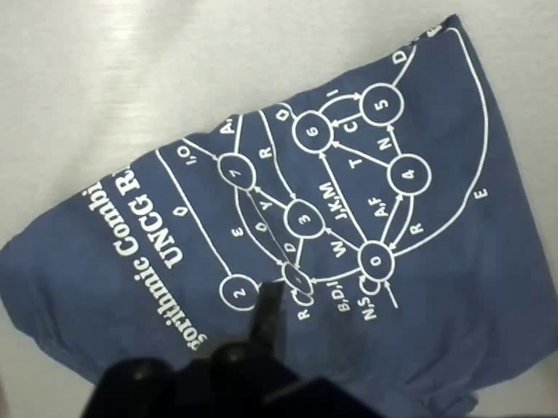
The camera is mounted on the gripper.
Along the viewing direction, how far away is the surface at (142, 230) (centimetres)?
Roughly 36.1 cm
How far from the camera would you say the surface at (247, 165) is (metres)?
Roughly 0.332 m
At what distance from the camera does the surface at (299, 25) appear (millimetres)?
Roughly 342 mm
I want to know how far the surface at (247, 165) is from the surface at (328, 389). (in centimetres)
Roughly 24.7 cm
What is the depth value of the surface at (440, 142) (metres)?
Roughly 0.334 m
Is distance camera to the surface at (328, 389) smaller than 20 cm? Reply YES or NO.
YES
